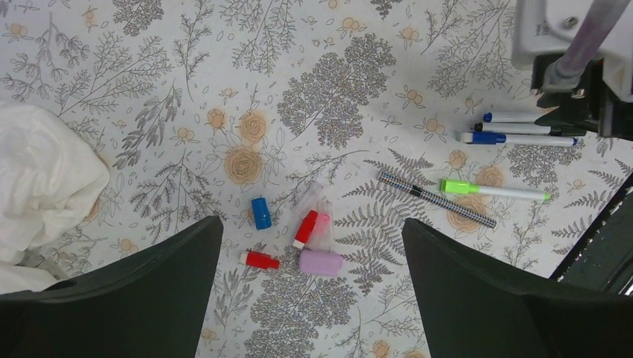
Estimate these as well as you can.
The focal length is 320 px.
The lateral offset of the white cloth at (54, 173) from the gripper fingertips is 25.4 cm to the left.
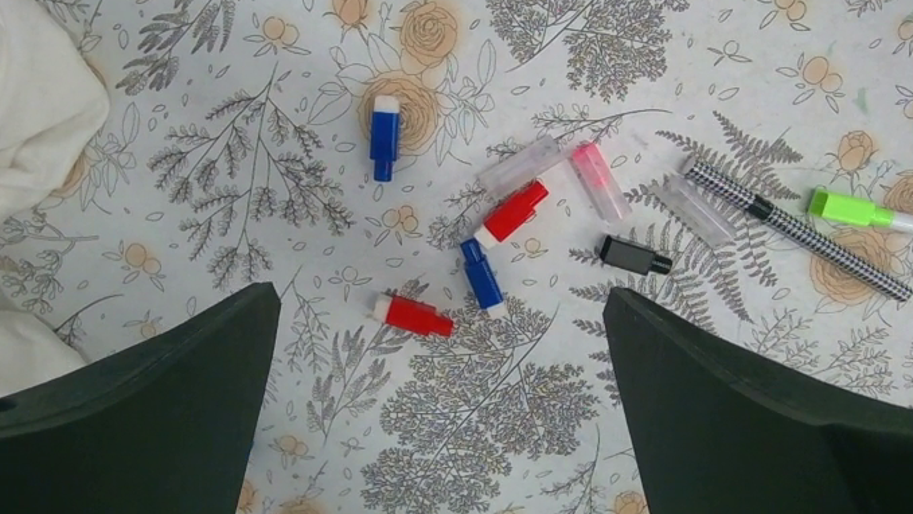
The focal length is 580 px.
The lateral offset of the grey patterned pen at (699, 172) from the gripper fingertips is 12.2 cm to the right.
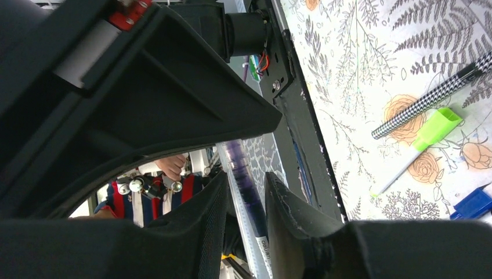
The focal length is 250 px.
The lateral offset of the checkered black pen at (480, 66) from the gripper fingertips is 13.5 cm to the right.
